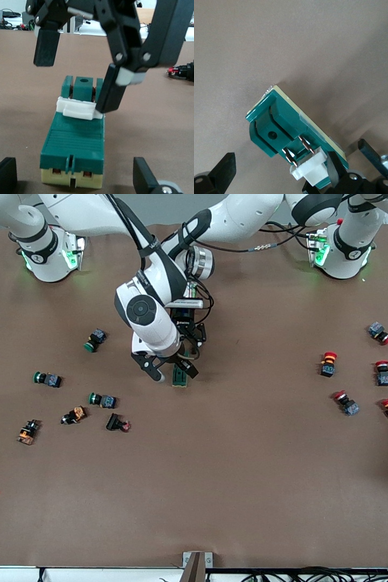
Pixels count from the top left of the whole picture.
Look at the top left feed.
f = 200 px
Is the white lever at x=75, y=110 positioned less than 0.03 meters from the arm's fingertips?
no
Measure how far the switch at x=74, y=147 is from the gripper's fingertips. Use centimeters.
3.4
